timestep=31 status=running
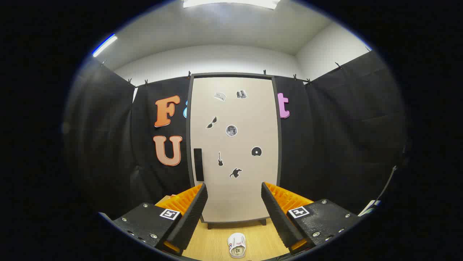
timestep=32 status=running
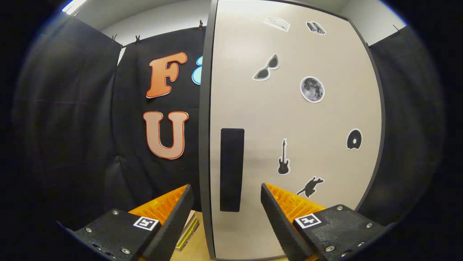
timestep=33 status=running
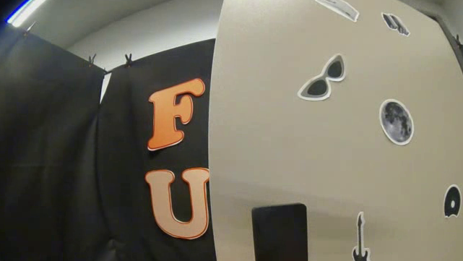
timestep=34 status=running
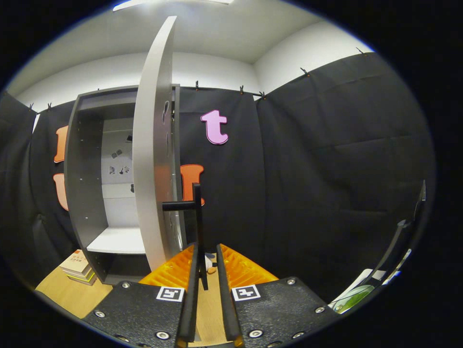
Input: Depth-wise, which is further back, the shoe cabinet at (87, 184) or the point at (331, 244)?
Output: The point at (331, 244) sits farther back.
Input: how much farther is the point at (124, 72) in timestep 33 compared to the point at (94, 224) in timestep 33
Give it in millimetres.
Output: 337 millimeters farther.
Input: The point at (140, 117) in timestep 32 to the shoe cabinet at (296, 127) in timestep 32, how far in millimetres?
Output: About 922 millimeters, straight-line.
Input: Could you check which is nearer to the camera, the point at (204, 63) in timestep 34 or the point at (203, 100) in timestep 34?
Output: The point at (203, 100) in timestep 34 is nearer the lens.
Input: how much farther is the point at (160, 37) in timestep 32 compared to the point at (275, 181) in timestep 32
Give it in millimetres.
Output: Roughly 595 millimeters farther from the camera.
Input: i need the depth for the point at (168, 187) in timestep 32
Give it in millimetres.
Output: Roughly 832 millimeters from the viewpoint.
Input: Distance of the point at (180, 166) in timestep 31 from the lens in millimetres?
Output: Depth: 957 millimeters.
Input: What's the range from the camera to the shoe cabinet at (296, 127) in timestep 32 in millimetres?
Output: Roughly 219 millimeters from the viewpoint.
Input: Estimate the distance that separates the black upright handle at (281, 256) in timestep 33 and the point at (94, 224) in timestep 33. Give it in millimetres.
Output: Looks like 1036 millimeters.
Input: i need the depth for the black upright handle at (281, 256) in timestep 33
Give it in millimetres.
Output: The black upright handle at (281, 256) in timestep 33 sits about 124 millimeters away.
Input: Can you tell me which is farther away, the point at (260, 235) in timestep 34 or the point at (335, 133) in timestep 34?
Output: The more distant is the point at (260, 235) in timestep 34.
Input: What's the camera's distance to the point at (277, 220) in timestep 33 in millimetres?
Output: Its depth is about 133 millimeters.
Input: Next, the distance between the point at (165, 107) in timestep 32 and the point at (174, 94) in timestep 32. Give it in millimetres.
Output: Around 105 millimeters.
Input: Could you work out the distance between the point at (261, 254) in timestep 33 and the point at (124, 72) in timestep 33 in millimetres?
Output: About 1320 millimeters apart.
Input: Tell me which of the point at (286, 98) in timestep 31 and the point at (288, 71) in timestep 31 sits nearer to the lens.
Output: The point at (286, 98) in timestep 31 is closer to the camera.
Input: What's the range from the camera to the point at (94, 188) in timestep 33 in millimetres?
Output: Its depth is about 938 millimeters.
